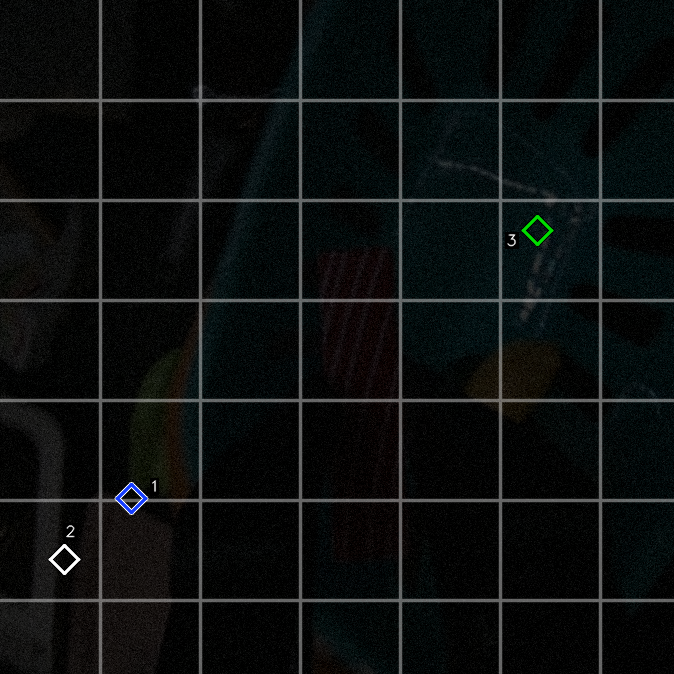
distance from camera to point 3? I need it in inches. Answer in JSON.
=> {"estimate_in": 9.9}
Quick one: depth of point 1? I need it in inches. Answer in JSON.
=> {"estimate_in": 13.8}
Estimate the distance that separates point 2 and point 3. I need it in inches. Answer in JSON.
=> {"estimate_in": 16.0}
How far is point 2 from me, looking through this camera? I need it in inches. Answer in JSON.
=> {"estimate_in": 14.2}
